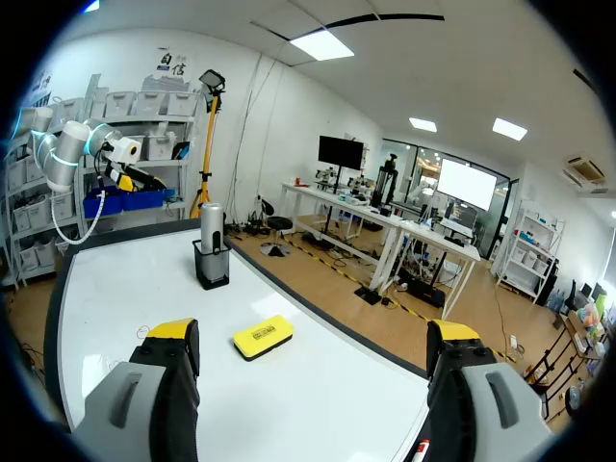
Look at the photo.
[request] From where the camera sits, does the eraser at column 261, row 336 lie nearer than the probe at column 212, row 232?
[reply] Yes.
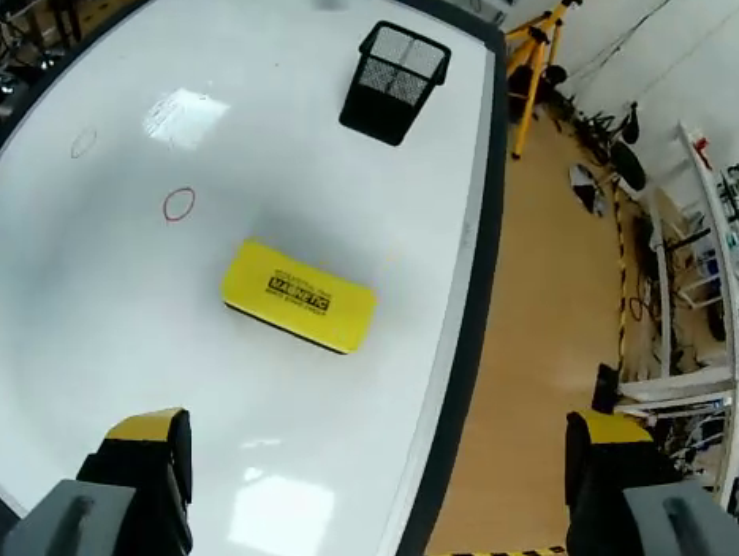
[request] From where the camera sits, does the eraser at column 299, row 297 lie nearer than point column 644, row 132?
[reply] Yes.
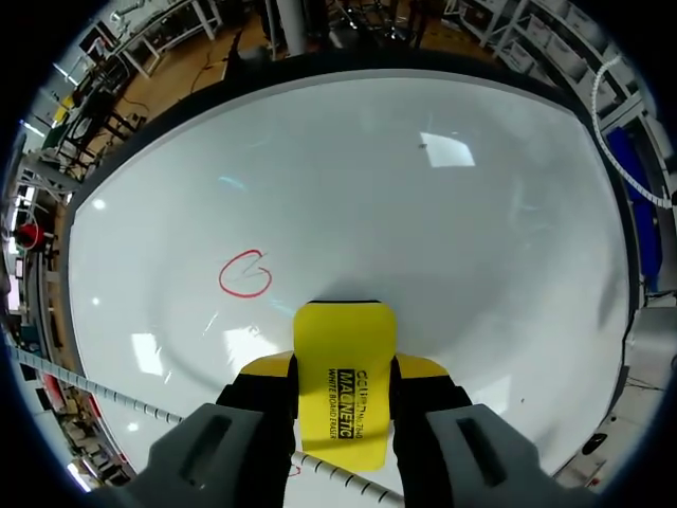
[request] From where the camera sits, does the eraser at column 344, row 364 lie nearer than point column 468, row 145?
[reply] Yes.
